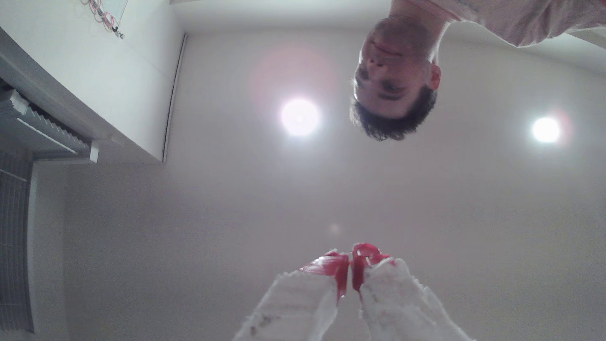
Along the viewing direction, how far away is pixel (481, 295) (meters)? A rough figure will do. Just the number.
1.2
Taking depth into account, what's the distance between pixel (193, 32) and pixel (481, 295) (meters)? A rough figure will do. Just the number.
1.5
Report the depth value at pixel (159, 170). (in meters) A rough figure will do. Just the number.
1.4
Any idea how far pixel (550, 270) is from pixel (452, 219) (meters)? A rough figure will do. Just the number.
0.5
